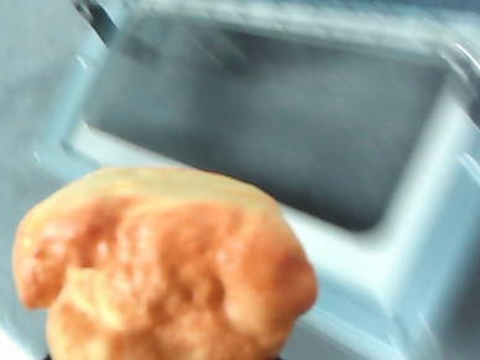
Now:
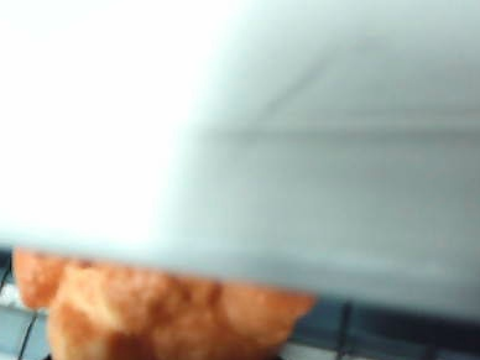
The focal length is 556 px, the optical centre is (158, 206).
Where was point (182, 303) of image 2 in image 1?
moved
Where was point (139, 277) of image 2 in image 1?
moved
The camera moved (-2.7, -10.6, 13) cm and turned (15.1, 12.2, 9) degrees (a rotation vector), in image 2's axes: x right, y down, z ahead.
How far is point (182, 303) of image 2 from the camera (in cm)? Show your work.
Match in image 1: it moved, so can't triangulate
Estimated depth: about 7.9 cm
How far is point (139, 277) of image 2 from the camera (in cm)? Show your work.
Match in image 1: it moved, so can't triangulate
Estimated depth: about 7.8 cm
